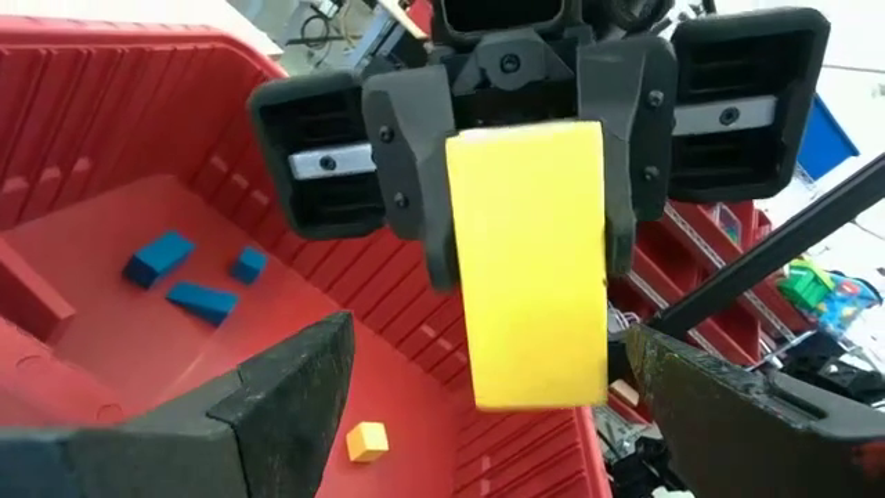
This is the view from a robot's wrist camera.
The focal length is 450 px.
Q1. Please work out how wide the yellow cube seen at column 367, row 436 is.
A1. Approx. 4.5 cm

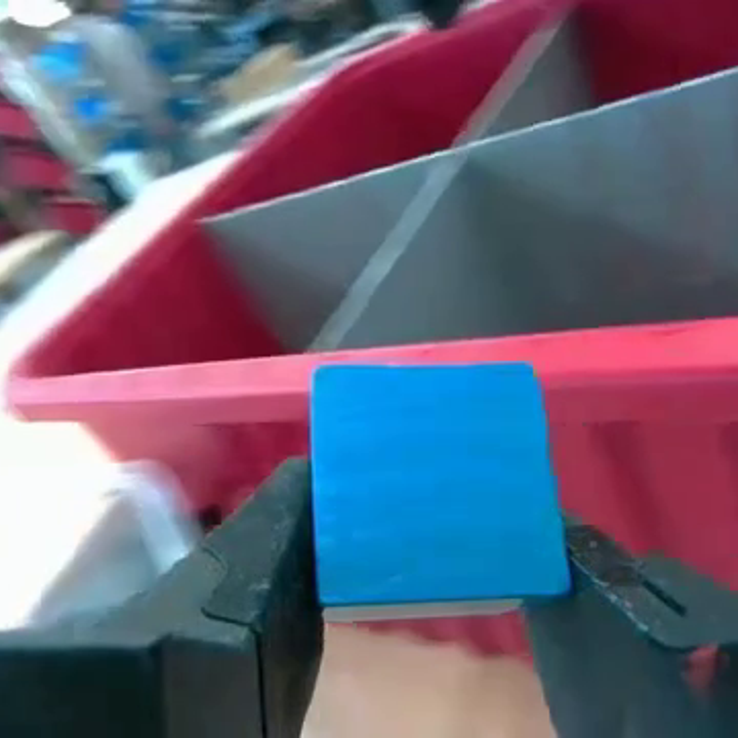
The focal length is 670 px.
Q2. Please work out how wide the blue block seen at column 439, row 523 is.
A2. Approx. 2.9 cm

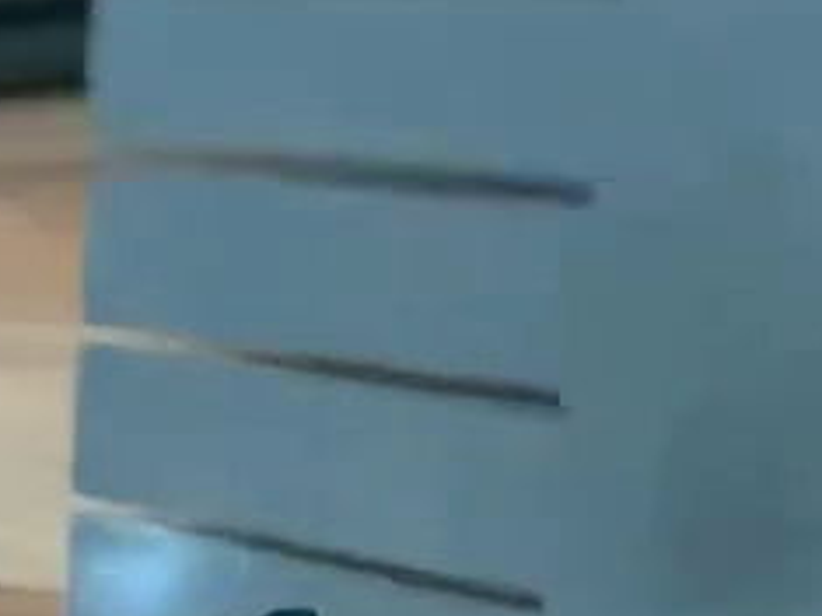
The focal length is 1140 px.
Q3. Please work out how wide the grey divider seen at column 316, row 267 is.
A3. Approx. 2.8 cm

